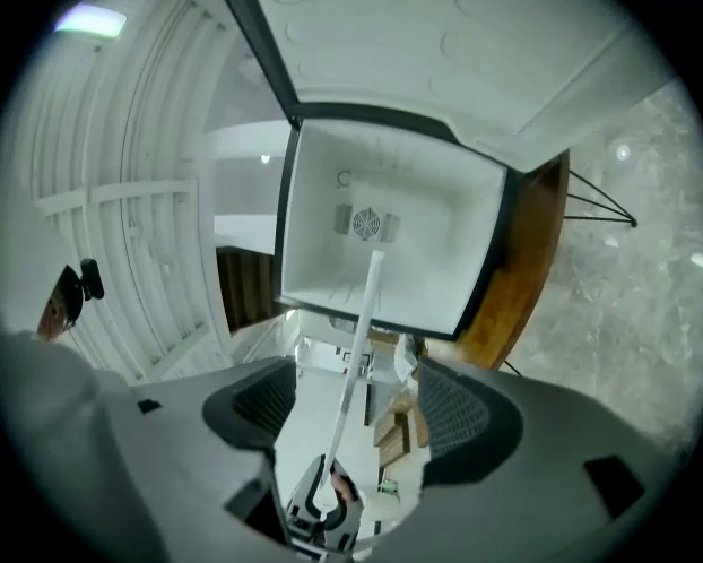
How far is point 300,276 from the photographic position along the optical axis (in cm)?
43.1

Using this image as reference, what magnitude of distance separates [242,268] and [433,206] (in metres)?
2.457

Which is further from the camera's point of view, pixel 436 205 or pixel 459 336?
pixel 436 205

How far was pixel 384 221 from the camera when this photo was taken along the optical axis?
490mm

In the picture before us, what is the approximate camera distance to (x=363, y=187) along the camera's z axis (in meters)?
0.467

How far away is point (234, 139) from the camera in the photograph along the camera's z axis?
3.053ft

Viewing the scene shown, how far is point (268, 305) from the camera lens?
104.28 inches

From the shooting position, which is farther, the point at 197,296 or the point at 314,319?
the point at 314,319

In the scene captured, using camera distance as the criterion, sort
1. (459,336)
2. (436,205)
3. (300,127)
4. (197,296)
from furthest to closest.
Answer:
1. (197,296)
2. (436,205)
3. (459,336)
4. (300,127)

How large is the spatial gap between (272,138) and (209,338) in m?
2.339

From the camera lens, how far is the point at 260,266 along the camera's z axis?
237.9 cm

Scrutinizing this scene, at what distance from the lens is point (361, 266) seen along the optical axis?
53.8 cm

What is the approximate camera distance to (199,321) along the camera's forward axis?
69.86 inches

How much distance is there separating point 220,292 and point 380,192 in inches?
87.36

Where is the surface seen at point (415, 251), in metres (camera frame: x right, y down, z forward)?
(0.196, -0.092, 0.502)

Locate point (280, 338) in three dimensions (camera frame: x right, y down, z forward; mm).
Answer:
(-1735, 1407, 3938)

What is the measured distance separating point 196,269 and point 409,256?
2.079 m

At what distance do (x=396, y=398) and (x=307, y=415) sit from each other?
174.6cm

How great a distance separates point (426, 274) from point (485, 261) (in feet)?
0.683

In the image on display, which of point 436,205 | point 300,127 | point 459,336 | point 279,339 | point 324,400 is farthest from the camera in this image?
point 279,339

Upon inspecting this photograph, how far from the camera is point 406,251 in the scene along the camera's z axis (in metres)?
0.507

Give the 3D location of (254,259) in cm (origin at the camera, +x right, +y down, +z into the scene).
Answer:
(-138.9, -31.3, 226.6)

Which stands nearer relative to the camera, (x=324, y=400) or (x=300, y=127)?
(x=300, y=127)
